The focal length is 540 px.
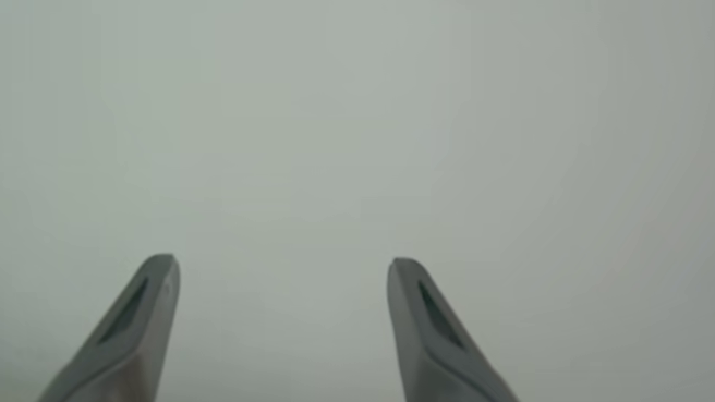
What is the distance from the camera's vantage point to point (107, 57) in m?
0.461

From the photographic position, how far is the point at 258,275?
0.593 meters

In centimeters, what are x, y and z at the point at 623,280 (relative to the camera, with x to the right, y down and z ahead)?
(30.1, 9.1, 64.9)

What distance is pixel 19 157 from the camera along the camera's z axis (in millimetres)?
486

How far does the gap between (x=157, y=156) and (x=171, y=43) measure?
11.5 cm

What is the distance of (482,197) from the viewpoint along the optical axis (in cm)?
59.8

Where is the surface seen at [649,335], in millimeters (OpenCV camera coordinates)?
(347, 161, 684)

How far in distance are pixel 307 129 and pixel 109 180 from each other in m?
0.207

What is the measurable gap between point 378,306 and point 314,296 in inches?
3.07

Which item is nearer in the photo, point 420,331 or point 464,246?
point 420,331

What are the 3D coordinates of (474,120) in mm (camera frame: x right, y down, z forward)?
(116, -80, 554)

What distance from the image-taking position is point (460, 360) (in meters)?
0.087

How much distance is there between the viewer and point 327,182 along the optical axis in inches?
22.07

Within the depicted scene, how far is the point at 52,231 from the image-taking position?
525 millimetres

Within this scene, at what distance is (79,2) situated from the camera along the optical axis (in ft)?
1.427

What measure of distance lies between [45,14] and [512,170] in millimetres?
479

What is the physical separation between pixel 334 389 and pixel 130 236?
1.051 ft

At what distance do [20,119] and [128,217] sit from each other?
5.53 inches

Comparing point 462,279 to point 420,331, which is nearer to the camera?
point 420,331

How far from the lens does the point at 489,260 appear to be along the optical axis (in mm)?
634
